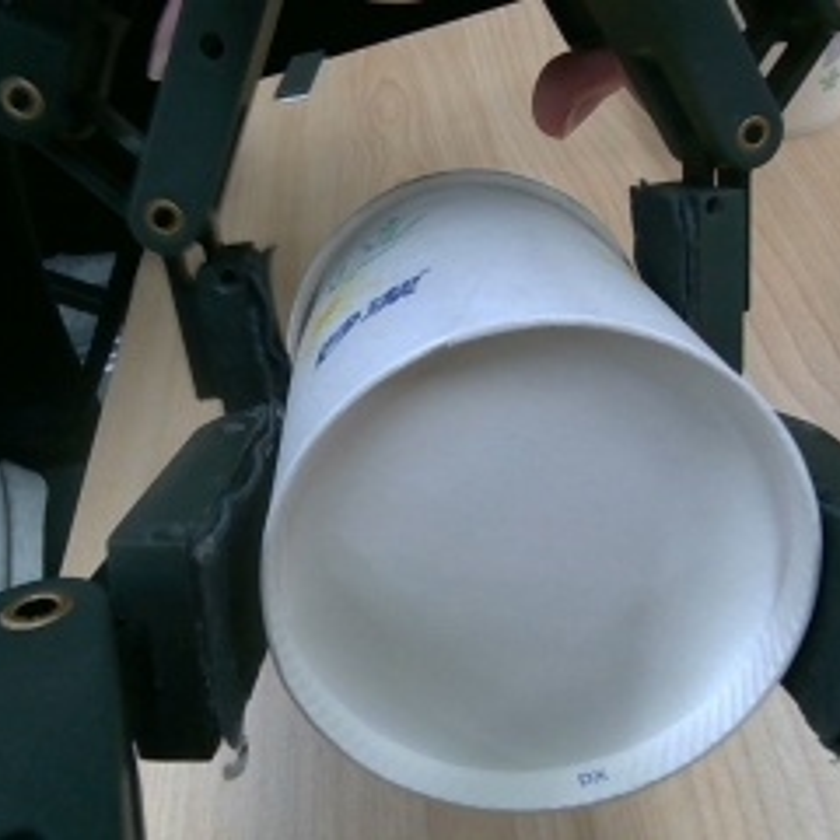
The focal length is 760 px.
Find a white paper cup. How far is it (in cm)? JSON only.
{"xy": [540, 561], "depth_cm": 7.2}
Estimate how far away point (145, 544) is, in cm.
6.6
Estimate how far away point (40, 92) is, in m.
0.10
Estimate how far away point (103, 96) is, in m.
0.10
